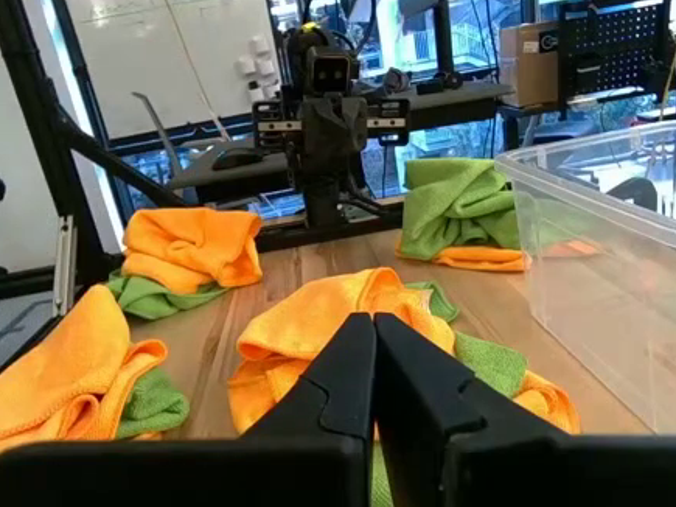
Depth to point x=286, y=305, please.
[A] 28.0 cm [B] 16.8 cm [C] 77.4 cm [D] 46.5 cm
D
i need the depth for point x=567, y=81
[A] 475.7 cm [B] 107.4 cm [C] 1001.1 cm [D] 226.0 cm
D
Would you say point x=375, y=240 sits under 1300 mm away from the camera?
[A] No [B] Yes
B
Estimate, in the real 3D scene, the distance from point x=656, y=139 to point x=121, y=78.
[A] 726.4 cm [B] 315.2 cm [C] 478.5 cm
B
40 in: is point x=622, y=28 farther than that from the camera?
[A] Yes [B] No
A
